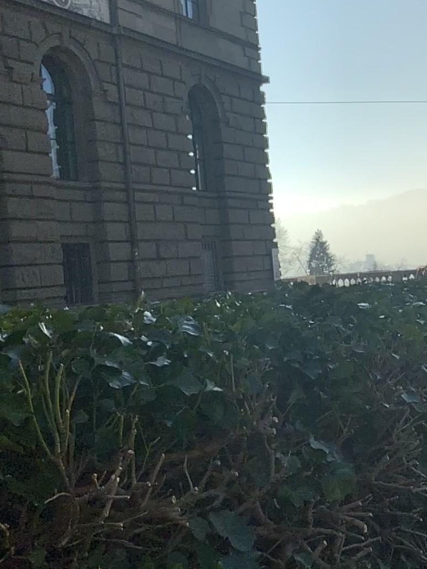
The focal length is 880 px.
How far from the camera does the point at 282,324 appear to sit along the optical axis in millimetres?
1897

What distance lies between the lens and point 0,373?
1.18m

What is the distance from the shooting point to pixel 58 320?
1.28 metres

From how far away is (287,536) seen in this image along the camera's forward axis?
1.67 metres

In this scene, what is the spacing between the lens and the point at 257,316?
185 cm

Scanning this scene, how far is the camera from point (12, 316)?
1.27m

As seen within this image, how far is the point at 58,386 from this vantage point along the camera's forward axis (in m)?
1.23

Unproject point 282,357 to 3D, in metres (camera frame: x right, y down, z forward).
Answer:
(0.14, 0.15, 1.82)

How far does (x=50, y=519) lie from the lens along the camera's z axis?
4.32 feet

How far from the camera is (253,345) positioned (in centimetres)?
172

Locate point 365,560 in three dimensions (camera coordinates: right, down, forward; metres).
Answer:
(0.33, 0.59, 1.89)

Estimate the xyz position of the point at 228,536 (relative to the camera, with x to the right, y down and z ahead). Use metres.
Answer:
(0.03, 0.41, 1.44)
